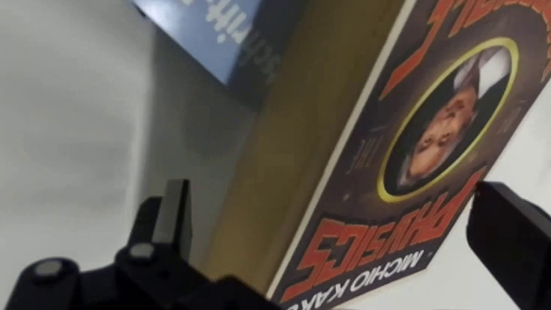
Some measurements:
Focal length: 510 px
Q: distance between the spot at pixel (316, 249) and the spot at pixel (460, 80) (millimeters)?
Answer: Measured point to point, the spot at pixel (316, 249) and the spot at pixel (460, 80) are 68 millimetres apart.
Camera-to-spot at pixel (136, 64) range (millimeters)?
Answer: The distance from the camera to the spot at pixel (136, 64) comes out to 136 millimetres.
How far do you reckon the spot at pixel (273, 134) is from the spot at pixel (102, 93) (millimeters)?
Answer: The Euclidean distance from the spot at pixel (273, 134) to the spot at pixel (102, 93) measures 49 millimetres.
Which of the spot at pixel (385, 20) and the spot at pixel (460, 80) is at the greater distance from the camera?
Answer: Of the spot at pixel (385, 20) and the spot at pixel (460, 80), the one sitting further away is the spot at pixel (460, 80).
I want to know how far the spot at pixel (246, 269) is from the spot at pixel (385, 20). Answer in millimeters.
Answer: The spot at pixel (385, 20) lies at a distance from the spot at pixel (246, 269) of about 87 millimetres.
